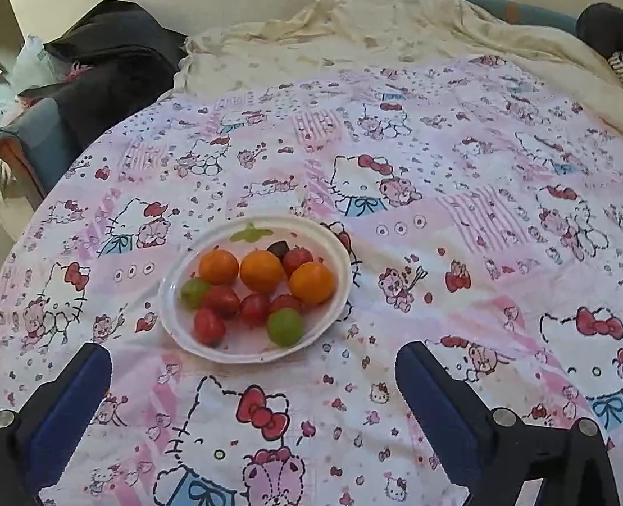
<question>Distance to pixel (276, 195) exceeds distance to pixel (224, 420) by how much?</question>
<answer>8.0 inches.</answer>
<question>Distance to pixel (103, 89) exceeds distance to pixel (132, 466) by how much?</question>
<answer>22.2 inches.</answer>
<question>Range to pixel (381, 214)?</question>
<answer>15.6 inches.</answer>
